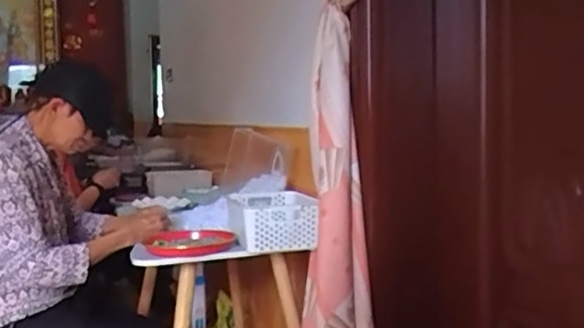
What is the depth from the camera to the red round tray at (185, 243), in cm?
142.3
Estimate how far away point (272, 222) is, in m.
1.426
